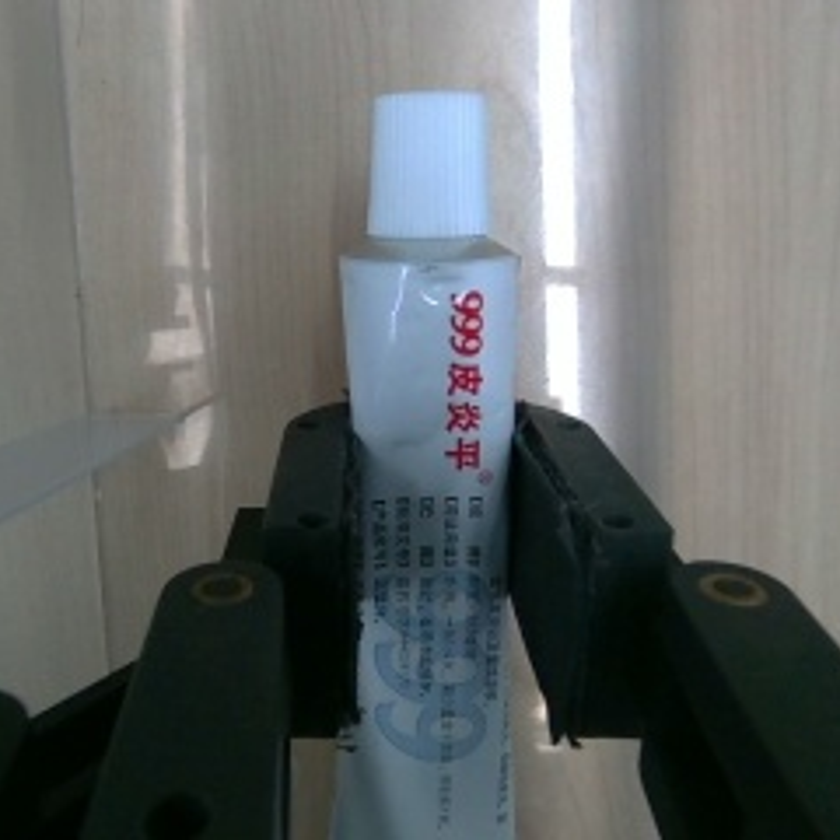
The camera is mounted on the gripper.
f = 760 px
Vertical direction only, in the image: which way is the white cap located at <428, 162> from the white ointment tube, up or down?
up
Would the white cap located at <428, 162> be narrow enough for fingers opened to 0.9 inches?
yep
